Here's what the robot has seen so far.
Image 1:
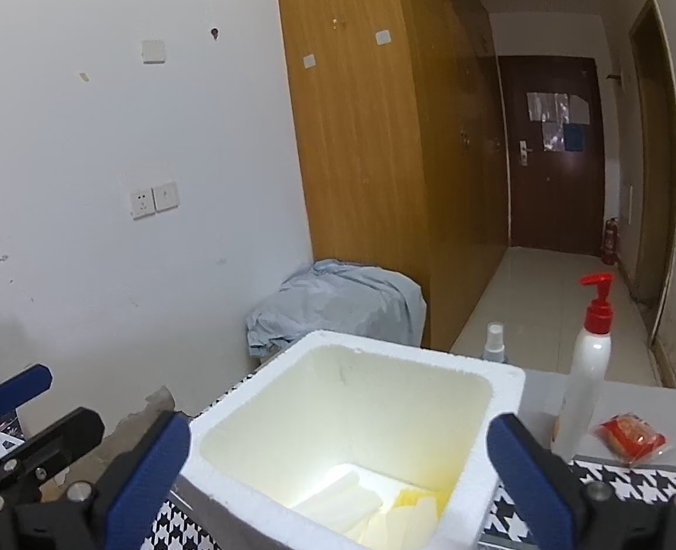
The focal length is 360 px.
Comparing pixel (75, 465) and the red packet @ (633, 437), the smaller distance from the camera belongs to the red packet @ (633, 437).
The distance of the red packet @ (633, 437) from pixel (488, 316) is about 2.02 meters.
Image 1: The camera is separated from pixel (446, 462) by 0.25 meters.
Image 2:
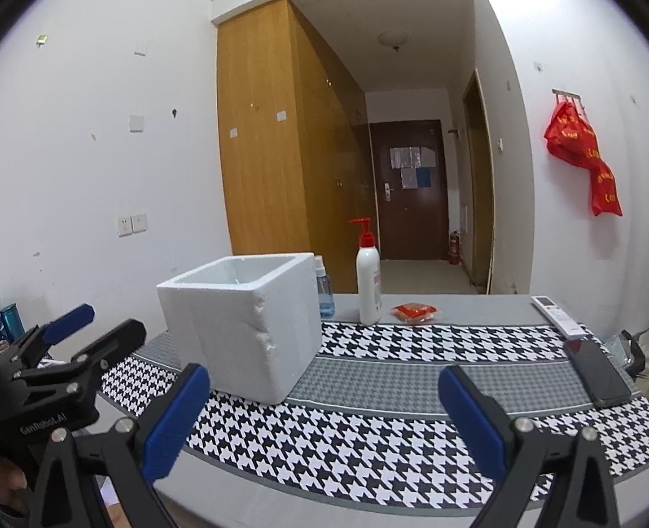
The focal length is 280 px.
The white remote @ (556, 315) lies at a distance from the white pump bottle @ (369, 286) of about 0.40 meters.
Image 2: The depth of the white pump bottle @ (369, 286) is 0.50 meters.
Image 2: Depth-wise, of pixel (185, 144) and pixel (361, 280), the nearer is pixel (361, 280).
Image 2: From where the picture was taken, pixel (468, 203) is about 2.85 meters away.
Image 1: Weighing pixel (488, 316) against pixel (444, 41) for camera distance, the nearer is pixel (444, 41).
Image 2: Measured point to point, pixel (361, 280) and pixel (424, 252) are 3.66 meters apart.
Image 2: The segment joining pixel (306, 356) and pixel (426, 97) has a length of 4.15 meters.
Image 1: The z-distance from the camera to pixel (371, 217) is 1.52 meters.
